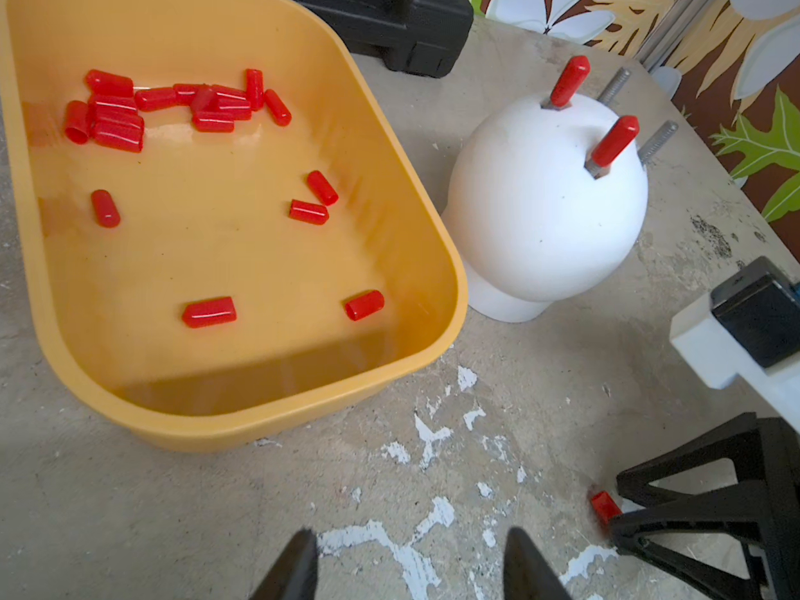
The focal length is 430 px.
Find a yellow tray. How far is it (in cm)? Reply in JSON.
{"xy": [203, 388], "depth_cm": 19.8}
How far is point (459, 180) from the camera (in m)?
0.248
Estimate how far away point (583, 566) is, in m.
0.232
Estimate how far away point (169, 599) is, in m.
0.161
